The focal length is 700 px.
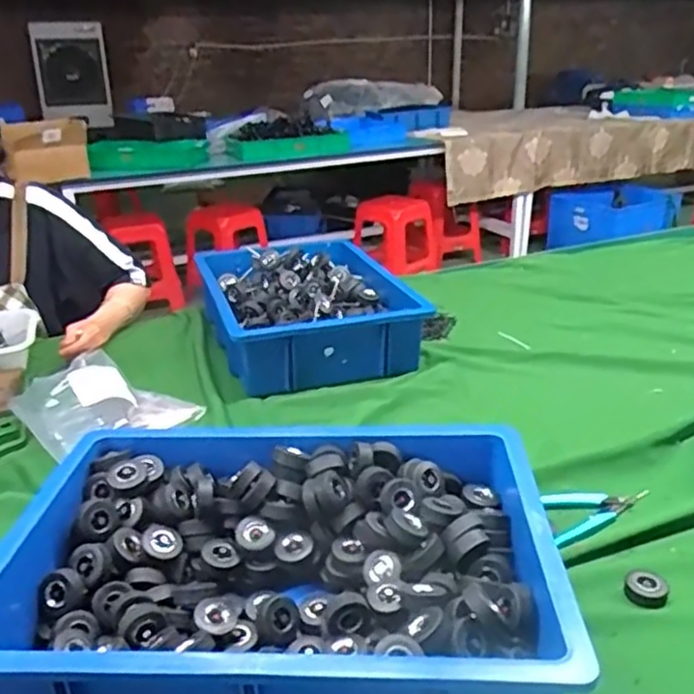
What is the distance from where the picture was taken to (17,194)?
1146mm

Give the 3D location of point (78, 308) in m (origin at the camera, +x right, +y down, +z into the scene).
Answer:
(-0.468, -0.067, 1.217)

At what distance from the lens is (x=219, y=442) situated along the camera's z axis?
706mm

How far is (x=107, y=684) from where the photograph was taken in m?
0.45

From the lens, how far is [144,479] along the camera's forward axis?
66.0 centimetres

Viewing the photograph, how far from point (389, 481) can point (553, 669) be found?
23.8 cm

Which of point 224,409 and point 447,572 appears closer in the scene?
point 447,572

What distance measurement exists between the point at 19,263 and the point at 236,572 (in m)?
0.77

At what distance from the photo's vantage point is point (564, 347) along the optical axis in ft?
3.70

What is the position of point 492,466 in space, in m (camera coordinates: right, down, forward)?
(0.144, 0.118, 0.689)

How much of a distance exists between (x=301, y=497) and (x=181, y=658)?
0.23 metres

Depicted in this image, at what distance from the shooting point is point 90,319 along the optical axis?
113.4cm

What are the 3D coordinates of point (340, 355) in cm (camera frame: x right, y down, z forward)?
(-0.9, 1.2, 100.6)

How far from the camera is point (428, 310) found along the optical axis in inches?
39.94

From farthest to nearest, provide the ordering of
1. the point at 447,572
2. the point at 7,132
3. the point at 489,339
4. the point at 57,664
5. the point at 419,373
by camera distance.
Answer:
the point at 7,132 > the point at 489,339 > the point at 419,373 > the point at 447,572 > the point at 57,664

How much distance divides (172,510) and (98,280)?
68.2cm

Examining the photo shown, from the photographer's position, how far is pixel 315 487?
64.8cm

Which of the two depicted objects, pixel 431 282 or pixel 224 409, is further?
pixel 431 282

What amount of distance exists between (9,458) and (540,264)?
107.6 cm

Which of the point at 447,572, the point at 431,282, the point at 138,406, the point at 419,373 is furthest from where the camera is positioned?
the point at 431,282

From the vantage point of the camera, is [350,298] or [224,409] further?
[350,298]

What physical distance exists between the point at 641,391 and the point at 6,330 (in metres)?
0.98

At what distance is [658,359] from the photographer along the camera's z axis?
1.07 metres
